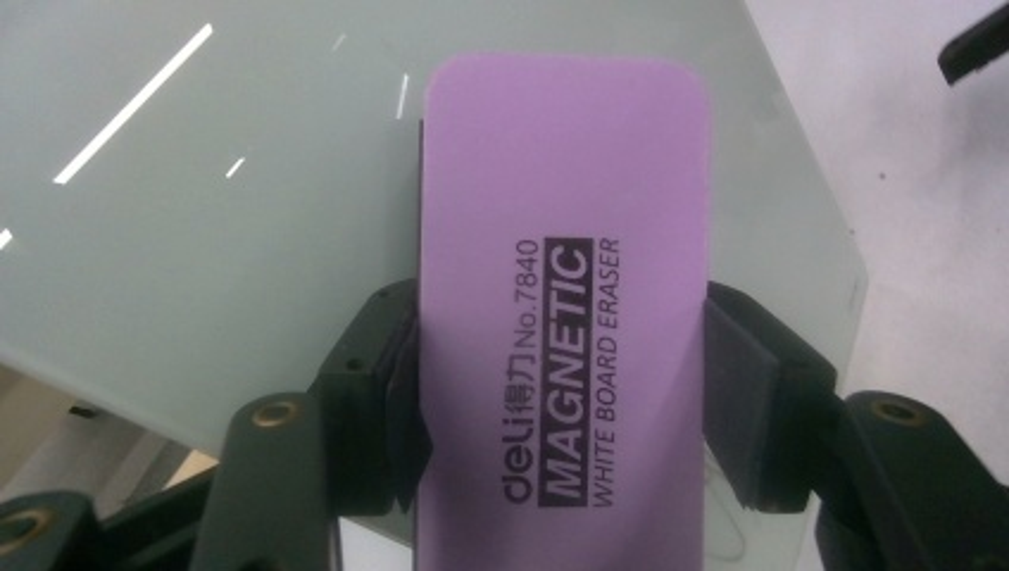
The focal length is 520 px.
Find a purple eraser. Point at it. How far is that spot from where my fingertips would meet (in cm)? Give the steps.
Where the fingertips would meet: at (548, 320), depth ≈ 11.4 cm
Purple eraser: at (565, 208), depth ≈ 7.9 cm
Forward = object depth − fingertip depth = 7.9 − 11.4 = -3.5 cm
Right of the fingertips ≈ 0.0 cm
Down from the fingertips ≈ -1.9 cm
Straight-line distance = √(forward² + right² + down²) = √((-3.5)² + 0.0² + (-1.9)²) = 4.0 cm
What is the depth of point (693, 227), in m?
0.08
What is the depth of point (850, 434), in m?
0.06
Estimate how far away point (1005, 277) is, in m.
0.26
